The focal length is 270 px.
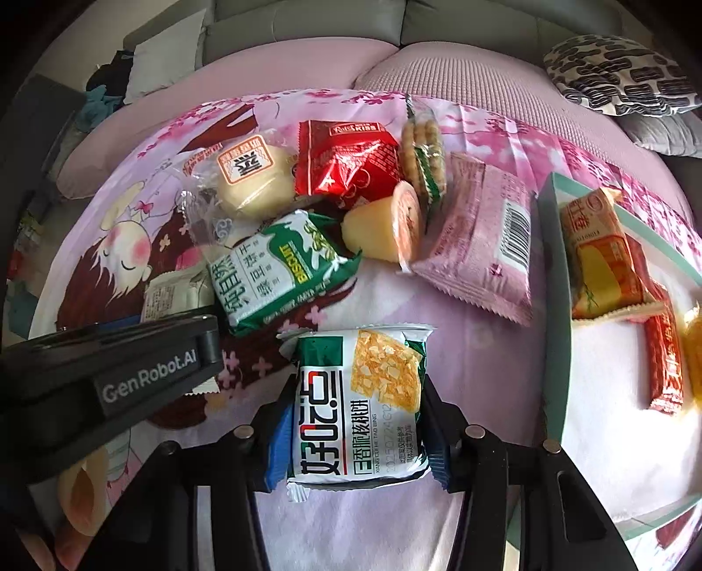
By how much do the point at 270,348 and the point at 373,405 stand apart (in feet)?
0.218

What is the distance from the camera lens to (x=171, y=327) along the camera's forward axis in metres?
0.063

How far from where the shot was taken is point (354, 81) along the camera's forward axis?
347 millimetres

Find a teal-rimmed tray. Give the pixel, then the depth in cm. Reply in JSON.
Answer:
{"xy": [553, 307], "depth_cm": 11.8}

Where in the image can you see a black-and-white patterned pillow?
(614,75)

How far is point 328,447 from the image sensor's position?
0.285ft

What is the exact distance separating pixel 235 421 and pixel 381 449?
3.06 inches

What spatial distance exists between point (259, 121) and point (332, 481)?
1.020 feet

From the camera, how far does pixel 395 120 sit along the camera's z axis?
0.211 m

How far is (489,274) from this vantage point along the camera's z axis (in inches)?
4.50

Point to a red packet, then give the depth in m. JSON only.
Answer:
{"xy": [347, 158], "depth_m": 0.121}

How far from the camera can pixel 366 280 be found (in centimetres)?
14.5

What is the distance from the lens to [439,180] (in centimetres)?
13.0

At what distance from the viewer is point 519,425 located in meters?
0.107

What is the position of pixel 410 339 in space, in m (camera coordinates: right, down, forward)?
(0.022, 0.012, 0.107)

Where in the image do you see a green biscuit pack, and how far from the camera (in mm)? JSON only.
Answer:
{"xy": [281, 273], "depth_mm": 123}

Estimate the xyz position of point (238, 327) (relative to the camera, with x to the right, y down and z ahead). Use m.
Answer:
(-0.056, 0.008, 0.120)

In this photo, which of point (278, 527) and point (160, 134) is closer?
point (278, 527)

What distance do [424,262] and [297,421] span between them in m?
0.090

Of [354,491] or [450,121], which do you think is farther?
[450,121]

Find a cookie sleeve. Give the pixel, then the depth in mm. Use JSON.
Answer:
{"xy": [422, 154], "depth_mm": 122}

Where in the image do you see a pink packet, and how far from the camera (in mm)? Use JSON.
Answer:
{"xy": [481, 246], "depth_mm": 113}

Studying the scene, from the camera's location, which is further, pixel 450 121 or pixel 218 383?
pixel 450 121
